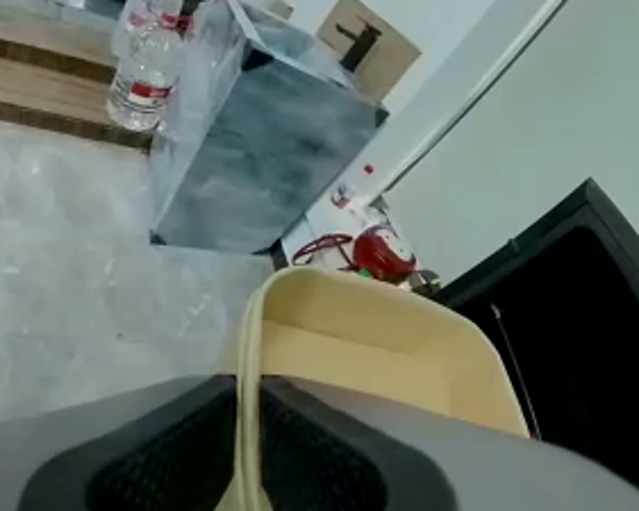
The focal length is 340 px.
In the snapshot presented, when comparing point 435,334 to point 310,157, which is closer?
point 435,334

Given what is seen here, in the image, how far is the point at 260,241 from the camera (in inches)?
57.74

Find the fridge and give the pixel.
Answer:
(633, 346)

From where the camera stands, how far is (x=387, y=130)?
3.730ft

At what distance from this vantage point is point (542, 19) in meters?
0.888

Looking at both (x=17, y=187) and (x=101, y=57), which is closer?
(x=17, y=187)

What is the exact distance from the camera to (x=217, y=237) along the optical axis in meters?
1.331

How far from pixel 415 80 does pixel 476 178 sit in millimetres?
386

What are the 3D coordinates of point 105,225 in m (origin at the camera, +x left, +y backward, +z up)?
(0.799, -1.126, 0.097)

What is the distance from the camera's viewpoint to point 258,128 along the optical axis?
3.076ft

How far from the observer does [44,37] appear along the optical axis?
3.689 feet

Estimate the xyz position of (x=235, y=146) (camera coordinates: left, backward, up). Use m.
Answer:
(0.246, -0.965, 0.326)

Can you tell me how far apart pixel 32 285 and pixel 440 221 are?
140.8 centimetres

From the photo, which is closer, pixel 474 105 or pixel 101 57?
pixel 474 105

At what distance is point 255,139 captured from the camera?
97.1 centimetres

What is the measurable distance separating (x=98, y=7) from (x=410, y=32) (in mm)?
1734

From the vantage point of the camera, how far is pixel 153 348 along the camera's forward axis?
1033 millimetres

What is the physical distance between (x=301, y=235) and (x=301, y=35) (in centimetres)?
81.6
